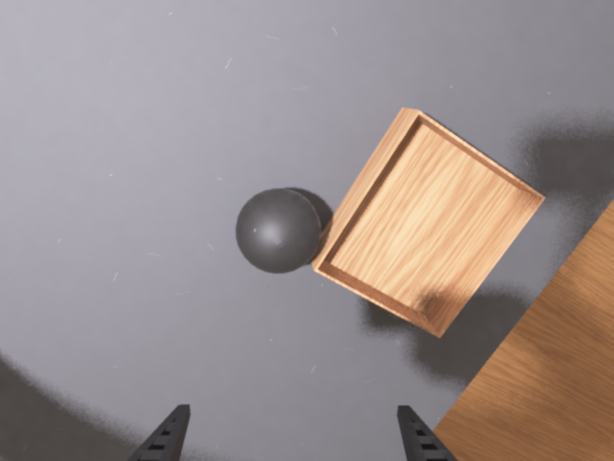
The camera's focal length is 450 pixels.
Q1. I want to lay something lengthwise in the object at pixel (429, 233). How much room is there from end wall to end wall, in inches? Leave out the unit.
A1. 5.6

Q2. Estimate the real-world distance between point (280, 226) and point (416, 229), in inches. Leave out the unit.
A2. 5.5

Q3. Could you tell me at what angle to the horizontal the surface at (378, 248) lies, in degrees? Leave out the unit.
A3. 0

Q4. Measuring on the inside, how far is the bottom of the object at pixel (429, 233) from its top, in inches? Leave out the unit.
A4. 1.4

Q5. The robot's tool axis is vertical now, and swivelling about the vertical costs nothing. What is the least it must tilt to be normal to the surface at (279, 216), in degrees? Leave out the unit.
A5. 36

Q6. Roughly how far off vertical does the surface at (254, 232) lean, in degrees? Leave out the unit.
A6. 53

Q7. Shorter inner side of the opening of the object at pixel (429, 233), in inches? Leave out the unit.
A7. 5.0

